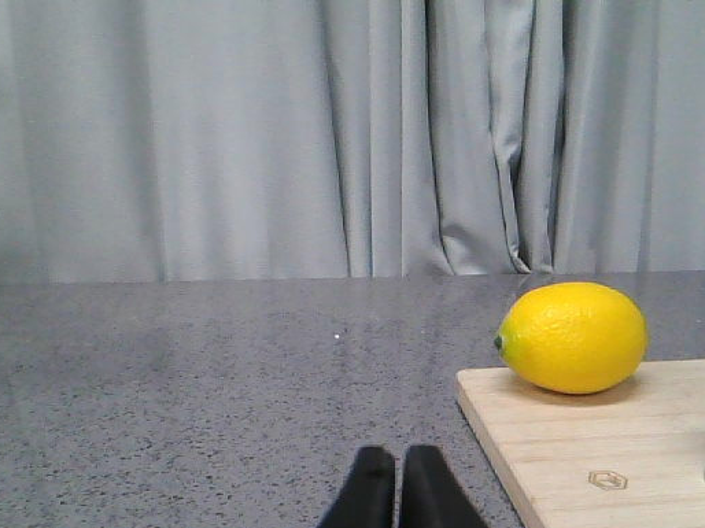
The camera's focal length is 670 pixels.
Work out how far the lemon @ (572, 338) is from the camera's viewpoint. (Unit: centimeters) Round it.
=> Approximately 37 cm.
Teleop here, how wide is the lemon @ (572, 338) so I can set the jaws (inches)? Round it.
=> Approximately 3 in.
